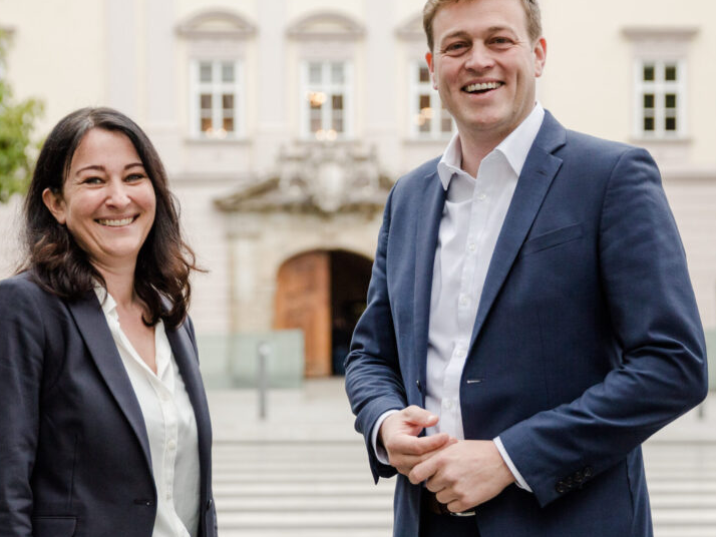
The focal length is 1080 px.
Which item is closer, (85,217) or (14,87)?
(85,217)

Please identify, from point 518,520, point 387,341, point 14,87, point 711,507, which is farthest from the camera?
point 14,87

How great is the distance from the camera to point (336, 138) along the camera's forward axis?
76.9 ft

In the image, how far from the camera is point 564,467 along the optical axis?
235cm

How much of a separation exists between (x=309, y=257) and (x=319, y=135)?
2699 mm

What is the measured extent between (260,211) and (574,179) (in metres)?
20.8

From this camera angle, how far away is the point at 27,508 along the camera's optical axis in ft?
7.99

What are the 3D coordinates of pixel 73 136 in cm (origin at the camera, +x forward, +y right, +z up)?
(271, -72, 33)

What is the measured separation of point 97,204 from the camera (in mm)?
2706

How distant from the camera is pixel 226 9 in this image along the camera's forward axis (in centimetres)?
2324

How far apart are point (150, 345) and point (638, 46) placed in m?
23.1

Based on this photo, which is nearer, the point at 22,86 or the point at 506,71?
the point at 506,71

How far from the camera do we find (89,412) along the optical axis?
8.28ft

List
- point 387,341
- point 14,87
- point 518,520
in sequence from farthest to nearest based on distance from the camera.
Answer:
1. point 14,87
2. point 387,341
3. point 518,520

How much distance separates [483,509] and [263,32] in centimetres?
2186

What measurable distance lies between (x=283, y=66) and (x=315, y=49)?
0.82 metres

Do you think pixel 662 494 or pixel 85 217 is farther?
pixel 662 494

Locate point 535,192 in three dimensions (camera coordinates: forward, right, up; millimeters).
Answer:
(2515, 413, 176)

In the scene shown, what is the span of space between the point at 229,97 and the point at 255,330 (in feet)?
16.7

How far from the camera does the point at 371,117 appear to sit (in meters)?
23.6

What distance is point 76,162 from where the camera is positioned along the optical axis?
2.72 meters

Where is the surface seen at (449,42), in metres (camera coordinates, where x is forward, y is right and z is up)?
(2.60, 0.22, 0.55)

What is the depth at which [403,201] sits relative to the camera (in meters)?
2.93
